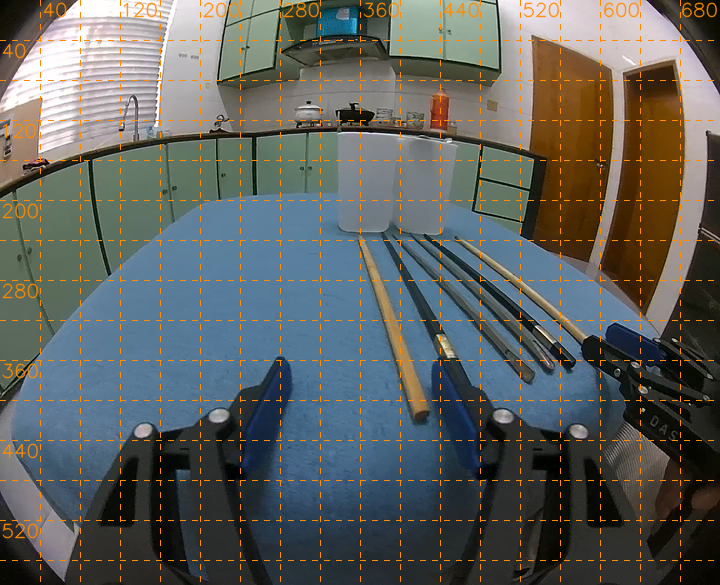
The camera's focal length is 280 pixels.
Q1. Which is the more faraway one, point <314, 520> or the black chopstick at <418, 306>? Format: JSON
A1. {"value": "black chopstick at <418, 306>"}

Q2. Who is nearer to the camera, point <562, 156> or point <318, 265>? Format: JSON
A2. {"value": "point <318, 265>"}

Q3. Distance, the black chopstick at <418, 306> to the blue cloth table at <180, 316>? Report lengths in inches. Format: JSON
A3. {"value_in": 6.5}

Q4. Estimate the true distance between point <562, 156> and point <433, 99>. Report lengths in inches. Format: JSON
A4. {"value_in": 51.3}

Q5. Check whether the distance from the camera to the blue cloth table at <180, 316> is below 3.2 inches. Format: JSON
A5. {"value": false}

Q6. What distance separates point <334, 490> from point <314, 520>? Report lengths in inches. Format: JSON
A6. {"value_in": 0.5}

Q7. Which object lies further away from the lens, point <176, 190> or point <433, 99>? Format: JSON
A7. {"value": "point <433, 99>"}

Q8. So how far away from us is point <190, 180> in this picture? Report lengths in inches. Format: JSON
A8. {"value_in": 52.2}

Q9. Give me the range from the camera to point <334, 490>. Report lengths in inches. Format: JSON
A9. {"value_in": 3.1}

